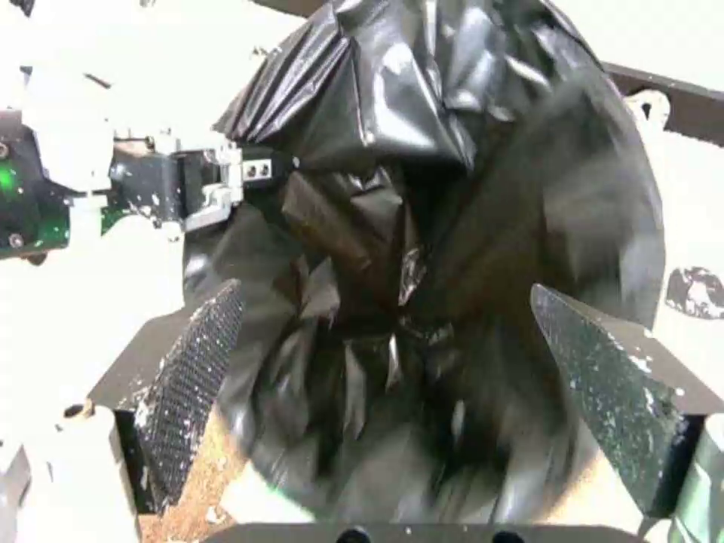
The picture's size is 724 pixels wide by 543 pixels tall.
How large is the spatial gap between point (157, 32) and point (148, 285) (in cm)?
46.1

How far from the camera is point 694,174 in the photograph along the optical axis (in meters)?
0.453

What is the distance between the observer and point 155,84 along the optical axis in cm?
73.8

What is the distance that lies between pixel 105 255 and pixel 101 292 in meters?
0.053

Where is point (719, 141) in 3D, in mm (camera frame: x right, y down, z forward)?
(451, -123, 455)

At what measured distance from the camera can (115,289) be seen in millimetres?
603

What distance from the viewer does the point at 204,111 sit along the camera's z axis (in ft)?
2.253

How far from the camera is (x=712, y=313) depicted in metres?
0.402

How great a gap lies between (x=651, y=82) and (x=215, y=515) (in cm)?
67.3

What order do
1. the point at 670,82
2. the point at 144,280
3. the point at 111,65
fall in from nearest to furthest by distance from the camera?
the point at 670,82 < the point at 144,280 < the point at 111,65

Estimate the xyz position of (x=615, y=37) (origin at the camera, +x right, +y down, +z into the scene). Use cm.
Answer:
(31.4, -21.8, 44.8)

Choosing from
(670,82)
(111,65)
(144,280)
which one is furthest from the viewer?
(111,65)

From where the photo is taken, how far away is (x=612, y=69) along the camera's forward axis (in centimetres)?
47.4

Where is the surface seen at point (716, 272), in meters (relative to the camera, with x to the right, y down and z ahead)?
(0.407, 0.001, 0.414)

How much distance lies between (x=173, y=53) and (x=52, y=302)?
42.6cm

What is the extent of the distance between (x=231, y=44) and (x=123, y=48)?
0.270 m

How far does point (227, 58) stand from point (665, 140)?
0.733 metres

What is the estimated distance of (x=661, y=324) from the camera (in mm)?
409

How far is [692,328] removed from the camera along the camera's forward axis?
1.317 feet

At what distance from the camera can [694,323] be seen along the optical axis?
402mm

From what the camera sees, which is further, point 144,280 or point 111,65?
point 111,65
